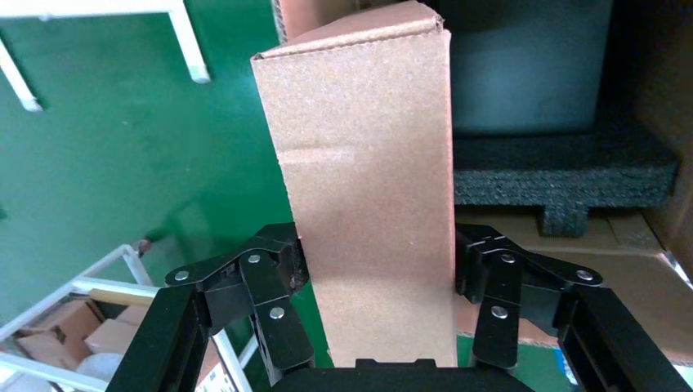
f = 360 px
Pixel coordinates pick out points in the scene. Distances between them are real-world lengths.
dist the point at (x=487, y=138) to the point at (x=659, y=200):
6.7 inches
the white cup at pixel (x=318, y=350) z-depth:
Not in view
